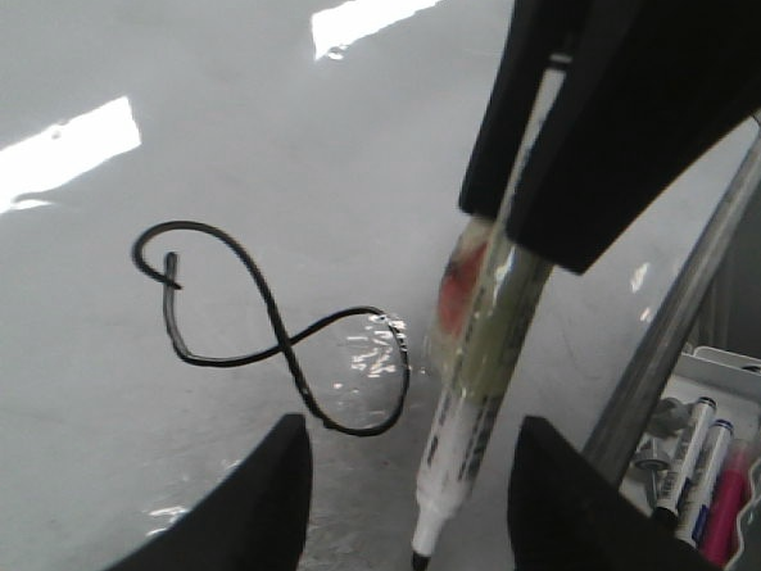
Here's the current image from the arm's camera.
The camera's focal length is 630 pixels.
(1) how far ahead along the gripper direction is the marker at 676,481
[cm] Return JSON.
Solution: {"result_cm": 27.0}
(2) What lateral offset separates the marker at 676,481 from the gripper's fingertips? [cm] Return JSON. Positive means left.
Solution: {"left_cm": -19.1}
